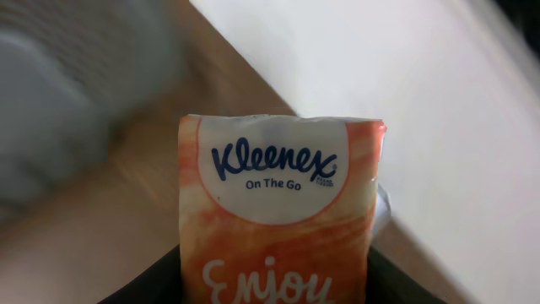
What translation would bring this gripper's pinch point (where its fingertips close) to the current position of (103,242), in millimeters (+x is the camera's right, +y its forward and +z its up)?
(-239, 290, -94)

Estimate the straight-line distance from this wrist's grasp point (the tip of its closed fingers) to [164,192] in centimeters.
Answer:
39.4

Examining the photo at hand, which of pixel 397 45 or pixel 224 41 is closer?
pixel 397 45

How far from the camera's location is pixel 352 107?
0.55 metres

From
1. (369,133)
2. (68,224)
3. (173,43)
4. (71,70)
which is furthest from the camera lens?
(173,43)

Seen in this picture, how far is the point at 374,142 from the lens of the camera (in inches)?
2.74

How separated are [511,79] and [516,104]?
0.04 meters

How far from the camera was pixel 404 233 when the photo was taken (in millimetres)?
702

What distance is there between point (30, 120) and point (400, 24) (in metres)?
0.54

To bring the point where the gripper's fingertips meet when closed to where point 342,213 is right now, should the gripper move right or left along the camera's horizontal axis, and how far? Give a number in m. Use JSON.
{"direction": "right", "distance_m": 0.019}

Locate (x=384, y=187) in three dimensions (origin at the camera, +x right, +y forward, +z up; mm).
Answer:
(265, 645, -82)

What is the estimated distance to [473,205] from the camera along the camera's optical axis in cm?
54.5

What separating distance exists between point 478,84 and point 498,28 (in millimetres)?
80

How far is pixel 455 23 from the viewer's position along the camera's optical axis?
374 mm

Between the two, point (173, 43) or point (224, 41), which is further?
point (224, 41)

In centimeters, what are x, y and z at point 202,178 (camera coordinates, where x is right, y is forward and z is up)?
(-1.8, 7.0, -0.7)

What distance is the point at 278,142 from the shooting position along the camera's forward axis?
0.07 meters

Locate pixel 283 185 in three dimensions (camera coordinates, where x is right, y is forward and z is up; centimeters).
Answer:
(0.3, 6.9, -0.8)

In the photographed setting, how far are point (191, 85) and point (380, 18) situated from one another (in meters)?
0.35

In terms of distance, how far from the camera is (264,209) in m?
0.07

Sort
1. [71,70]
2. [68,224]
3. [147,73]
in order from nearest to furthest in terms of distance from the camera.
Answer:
[68,224] → [71,70] → [147,73]

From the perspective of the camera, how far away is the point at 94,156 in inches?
16.06

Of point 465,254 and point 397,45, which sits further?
point 465,254

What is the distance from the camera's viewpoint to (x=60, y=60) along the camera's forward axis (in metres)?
0.40

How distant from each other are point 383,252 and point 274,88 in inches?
18.20

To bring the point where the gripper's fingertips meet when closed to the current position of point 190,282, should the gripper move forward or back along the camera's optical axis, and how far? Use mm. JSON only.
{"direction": "back", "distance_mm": 23}

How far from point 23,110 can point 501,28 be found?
64.3 centimetres
